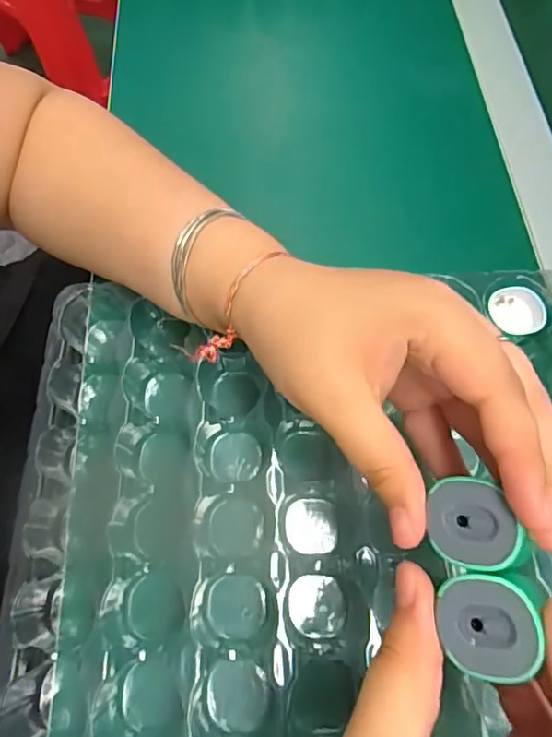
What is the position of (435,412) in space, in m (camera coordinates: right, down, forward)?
(0.065, 0.015, 0.237)

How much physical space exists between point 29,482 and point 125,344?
84mm

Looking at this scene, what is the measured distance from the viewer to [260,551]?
0.304 meters

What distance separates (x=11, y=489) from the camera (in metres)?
0.449

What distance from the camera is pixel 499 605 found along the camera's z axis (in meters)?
0.185

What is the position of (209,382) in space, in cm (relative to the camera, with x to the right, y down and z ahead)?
(-4.2, 0.4, 32.8)

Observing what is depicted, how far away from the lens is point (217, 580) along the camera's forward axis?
0.295m

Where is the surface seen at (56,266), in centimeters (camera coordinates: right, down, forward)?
(-20.3, -9.7, 46.4)

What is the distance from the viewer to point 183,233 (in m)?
0.255

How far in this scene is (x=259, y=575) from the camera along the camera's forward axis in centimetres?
30.1

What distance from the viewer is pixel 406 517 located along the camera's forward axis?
7.85 inches

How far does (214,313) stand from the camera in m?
0.263

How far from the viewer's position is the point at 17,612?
25.5cm
